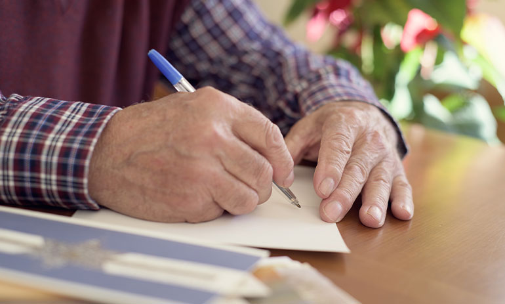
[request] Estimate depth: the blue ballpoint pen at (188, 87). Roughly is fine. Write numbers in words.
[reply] four hundred fifty-six millimetres
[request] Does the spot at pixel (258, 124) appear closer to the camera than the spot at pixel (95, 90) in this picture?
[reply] yes
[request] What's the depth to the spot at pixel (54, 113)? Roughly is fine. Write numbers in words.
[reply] four hundred twenty millimetres
